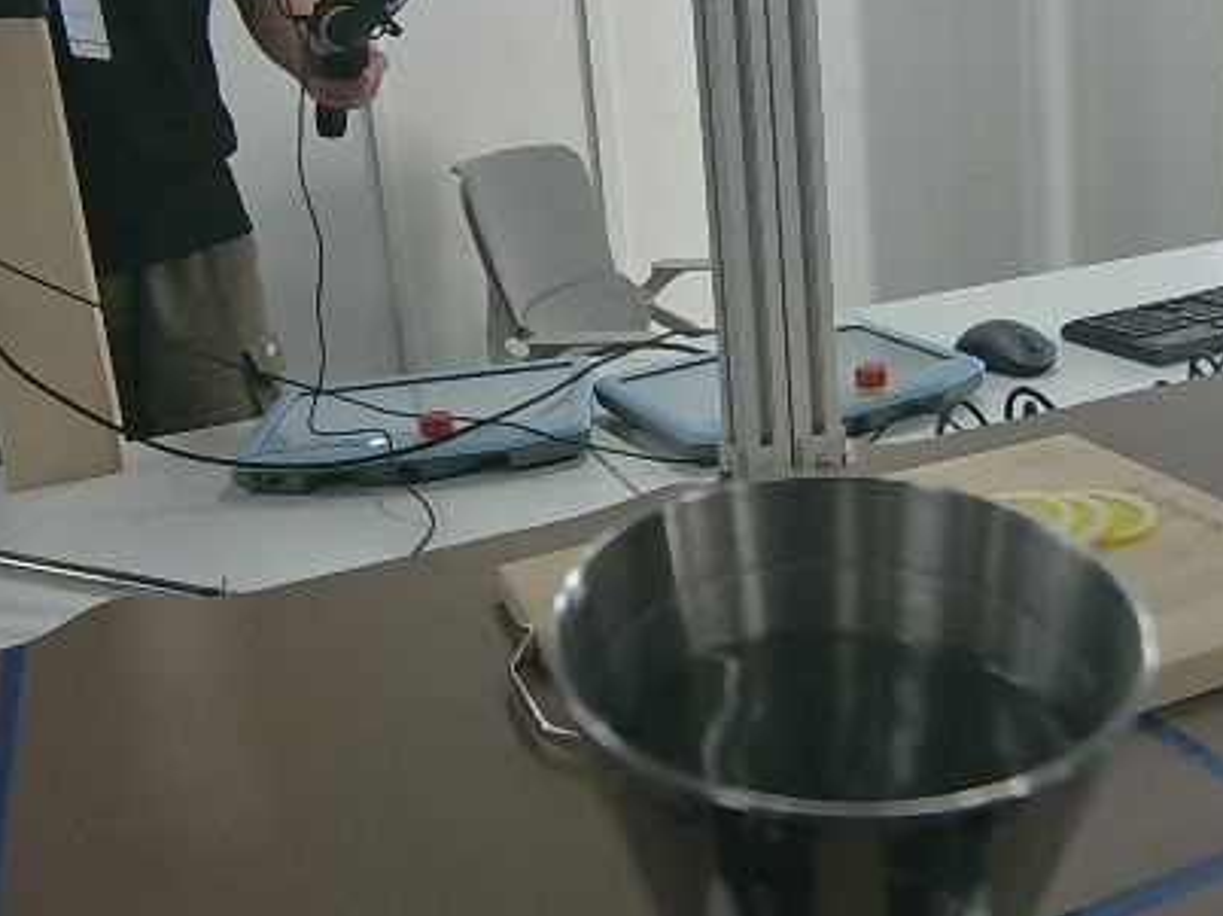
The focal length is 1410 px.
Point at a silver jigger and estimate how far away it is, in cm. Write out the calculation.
Location: (822, 871)
Edge pixels: (591, 757), (1099, 757)
Size in the image = 1099 - 591 = 508 px
Actual size ≈ 5.9 cm
Depth = focal length * actual size / size in the image = 1410 * 5.9 / 508 = 16.4 cm
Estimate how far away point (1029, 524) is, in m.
0.199
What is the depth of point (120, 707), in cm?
59.9
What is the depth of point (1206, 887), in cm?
43.3
